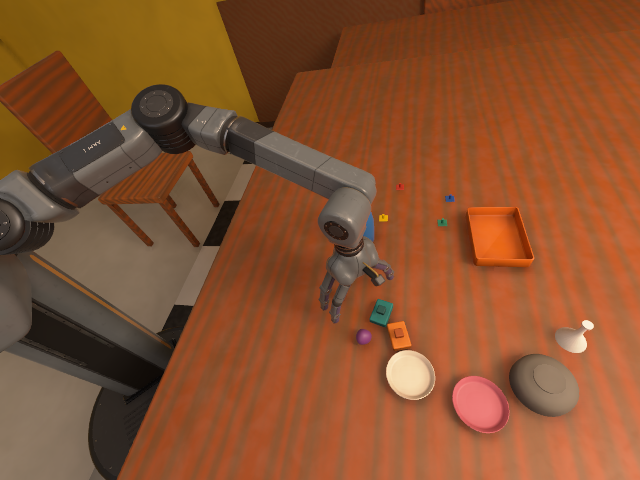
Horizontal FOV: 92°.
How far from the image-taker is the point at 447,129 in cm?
118.6

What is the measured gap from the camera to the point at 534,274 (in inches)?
29.89

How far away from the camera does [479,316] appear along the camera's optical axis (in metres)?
0.72

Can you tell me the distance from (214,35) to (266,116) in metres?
0.72

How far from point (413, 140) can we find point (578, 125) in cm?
54.6

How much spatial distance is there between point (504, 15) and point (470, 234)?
170.2 centimetres

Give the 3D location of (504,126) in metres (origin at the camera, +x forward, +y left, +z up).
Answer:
(1.134, -0.677, 0.417)

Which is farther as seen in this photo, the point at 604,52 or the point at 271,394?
the point at 604,52

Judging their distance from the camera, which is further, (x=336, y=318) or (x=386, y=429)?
(x=336, y=318)

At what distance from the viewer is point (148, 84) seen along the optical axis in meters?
2.82

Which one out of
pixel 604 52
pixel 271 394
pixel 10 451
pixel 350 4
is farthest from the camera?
pixel 350 4

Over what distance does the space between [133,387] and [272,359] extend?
0.84 meters

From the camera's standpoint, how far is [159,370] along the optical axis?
125.5 cm

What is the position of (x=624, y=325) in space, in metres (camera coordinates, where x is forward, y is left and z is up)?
(0.653, -0.643, -0.181)

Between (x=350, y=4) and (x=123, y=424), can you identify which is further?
(x=350, y=4)

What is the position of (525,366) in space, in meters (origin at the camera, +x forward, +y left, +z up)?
(0.603, -0.401, -0.247)

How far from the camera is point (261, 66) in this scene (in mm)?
2516

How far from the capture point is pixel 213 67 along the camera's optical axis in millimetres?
2600

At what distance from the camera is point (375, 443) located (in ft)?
1.98

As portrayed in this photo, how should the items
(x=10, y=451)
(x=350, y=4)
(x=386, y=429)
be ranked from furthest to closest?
(x=350, y=4) → (x=10, y=451) → (x=386, y=429)

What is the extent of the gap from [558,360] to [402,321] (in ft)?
1.03

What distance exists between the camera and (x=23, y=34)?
2634 mm

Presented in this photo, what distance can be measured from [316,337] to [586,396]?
0.55 metres
